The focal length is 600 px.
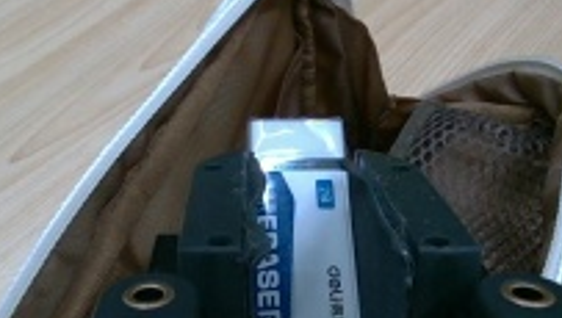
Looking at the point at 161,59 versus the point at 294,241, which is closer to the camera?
the point at 294,241

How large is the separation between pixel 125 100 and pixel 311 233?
0.188 metres

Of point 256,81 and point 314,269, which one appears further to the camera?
point 256,81

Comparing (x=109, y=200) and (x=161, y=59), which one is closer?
(x=109, y=200)

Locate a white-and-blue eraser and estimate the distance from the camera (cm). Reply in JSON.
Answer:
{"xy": [308, 258], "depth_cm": 10.9}

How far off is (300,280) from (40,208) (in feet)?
0.544

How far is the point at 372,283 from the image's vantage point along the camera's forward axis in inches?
3.81

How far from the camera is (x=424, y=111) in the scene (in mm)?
201

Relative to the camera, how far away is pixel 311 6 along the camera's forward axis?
8.15 inches

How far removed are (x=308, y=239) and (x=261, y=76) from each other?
0.290 ft

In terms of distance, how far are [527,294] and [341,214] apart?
4.4cm

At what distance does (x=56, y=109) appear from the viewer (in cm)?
27.3

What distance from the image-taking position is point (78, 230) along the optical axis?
0.113 m

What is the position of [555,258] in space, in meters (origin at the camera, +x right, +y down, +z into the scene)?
(0.062, 0.023, 0.136)

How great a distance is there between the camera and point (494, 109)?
20.3cm

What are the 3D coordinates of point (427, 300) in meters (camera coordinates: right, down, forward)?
(0.020, 0.019, 0.081)

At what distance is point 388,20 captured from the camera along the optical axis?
327 mm

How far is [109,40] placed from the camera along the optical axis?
0.999ft
